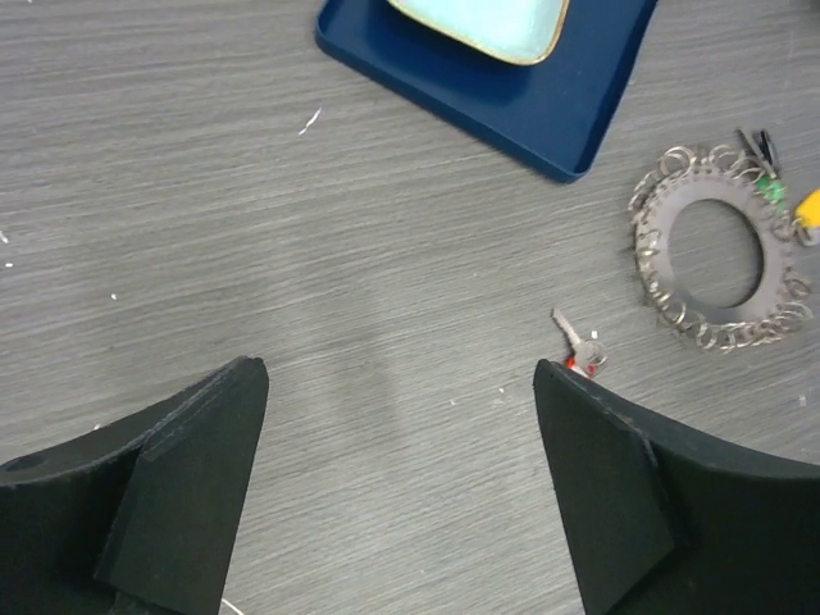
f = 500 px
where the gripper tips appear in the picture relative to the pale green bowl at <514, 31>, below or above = below
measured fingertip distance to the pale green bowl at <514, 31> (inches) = 11.9
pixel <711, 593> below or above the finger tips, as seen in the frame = below
